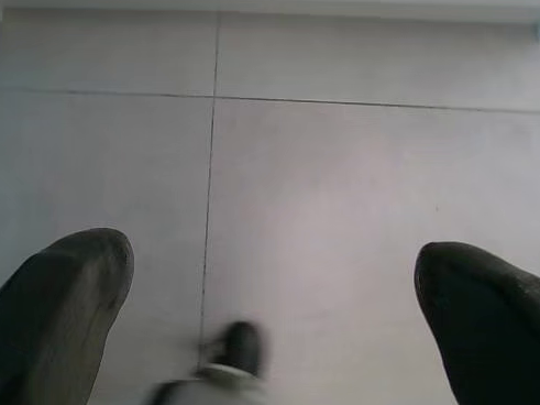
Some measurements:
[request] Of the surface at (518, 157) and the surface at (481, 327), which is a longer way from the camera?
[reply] the surface at (518, 157)
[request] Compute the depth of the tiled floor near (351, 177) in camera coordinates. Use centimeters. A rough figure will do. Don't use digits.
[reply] sixty-seven centimetres
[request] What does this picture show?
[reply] A view looking down at a tiled floor, with two dark gripper fingers at the sides and a blurry shoe near the bottom.
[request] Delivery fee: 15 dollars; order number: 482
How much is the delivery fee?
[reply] The delivery fee is 15 dollars.
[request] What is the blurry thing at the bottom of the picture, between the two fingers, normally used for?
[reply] Wearing on a foot
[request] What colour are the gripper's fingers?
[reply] Dark grey or black
